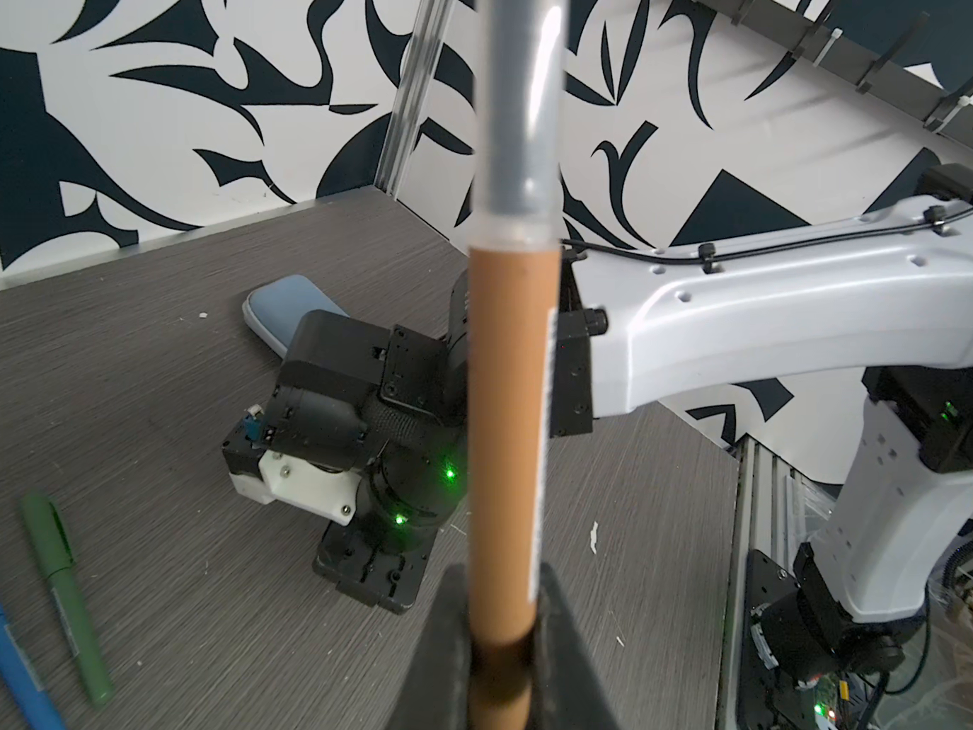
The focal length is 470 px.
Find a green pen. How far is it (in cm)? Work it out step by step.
Location: (47, 529)
Opposite edges: (33, 492), (105, 703)
Apparent span = sqrt((105 - 33)**2 + (703 - 492)**2) = 223 px
True span ~ 13.7 cm
Depth = focal length * true span / apparent span = 470 * 13.7 / 223 = 28.9 cm
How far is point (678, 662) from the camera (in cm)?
43.2
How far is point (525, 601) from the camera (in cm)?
6.6
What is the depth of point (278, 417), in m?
0.221
